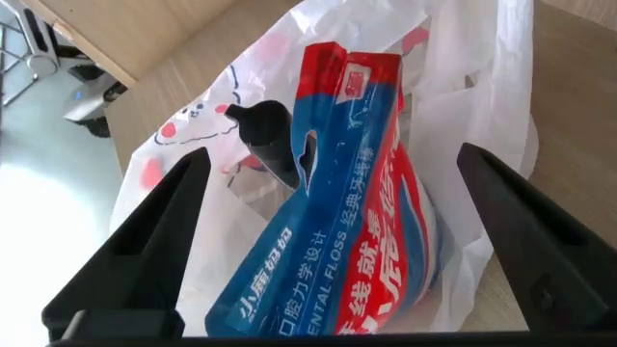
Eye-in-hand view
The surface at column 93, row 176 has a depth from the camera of 151.4 cm.
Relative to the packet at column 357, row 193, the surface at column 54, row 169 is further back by 151.2 cm.
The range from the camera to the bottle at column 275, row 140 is 18.3 cm.
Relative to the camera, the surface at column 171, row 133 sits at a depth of 22.1 cm.
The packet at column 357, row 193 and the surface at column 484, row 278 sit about 15.8 cm from each other.
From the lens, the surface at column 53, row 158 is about 168.6 cm away.
